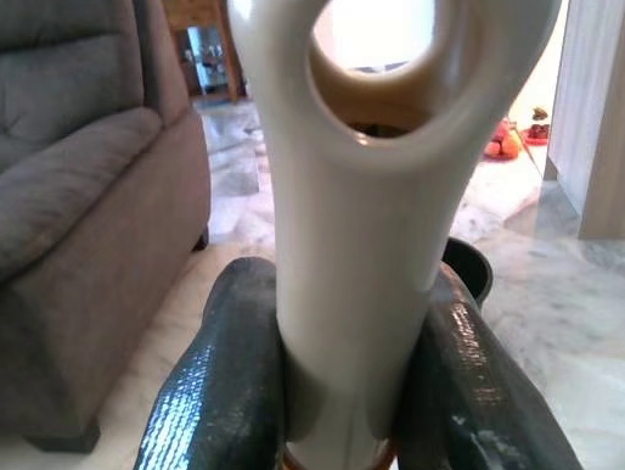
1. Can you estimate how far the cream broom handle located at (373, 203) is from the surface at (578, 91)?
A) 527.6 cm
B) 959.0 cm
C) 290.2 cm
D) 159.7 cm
D)
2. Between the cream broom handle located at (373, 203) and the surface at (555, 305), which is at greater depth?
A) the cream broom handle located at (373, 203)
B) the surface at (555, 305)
B)
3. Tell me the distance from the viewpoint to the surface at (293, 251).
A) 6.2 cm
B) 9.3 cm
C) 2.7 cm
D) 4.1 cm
A)
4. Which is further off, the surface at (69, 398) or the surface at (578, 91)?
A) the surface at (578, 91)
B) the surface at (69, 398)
A)
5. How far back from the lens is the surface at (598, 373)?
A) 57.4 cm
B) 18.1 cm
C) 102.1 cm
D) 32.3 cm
C)
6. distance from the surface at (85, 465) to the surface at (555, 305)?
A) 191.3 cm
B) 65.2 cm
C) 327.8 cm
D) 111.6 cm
D)
